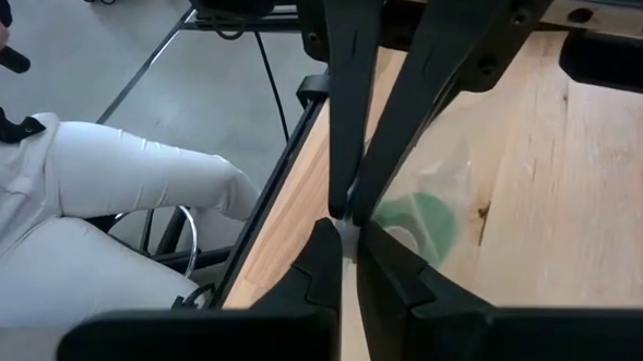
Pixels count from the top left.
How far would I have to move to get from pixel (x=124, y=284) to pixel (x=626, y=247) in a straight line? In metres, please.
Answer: 0.654
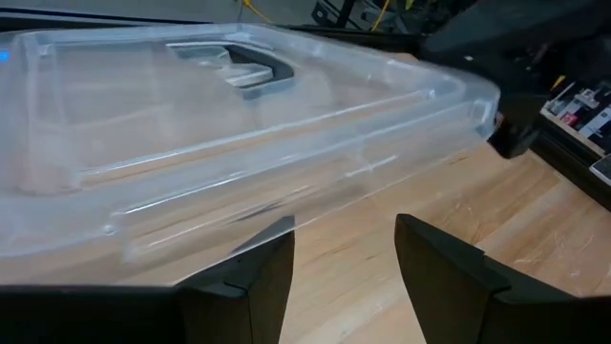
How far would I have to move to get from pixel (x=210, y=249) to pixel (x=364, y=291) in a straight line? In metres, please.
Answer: 0.088
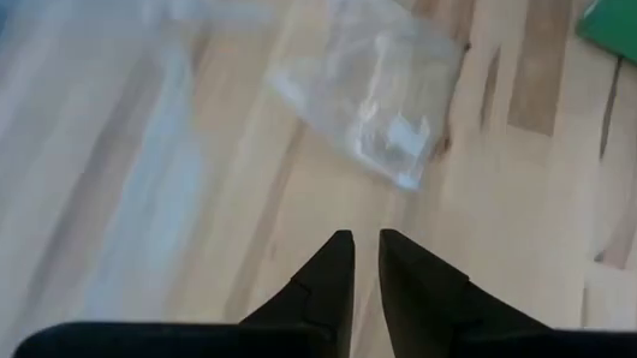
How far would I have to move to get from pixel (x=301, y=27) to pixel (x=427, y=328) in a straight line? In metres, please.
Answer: 0.367
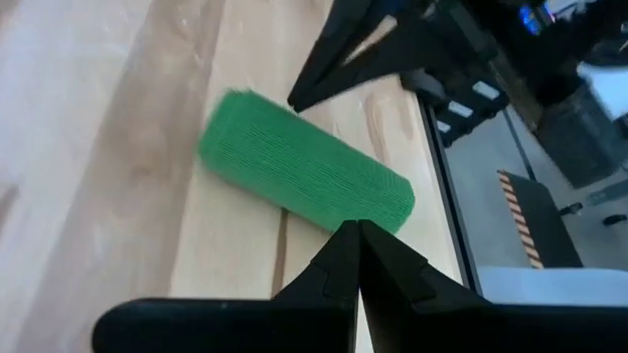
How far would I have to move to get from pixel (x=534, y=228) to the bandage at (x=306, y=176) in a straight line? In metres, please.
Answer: 1.974
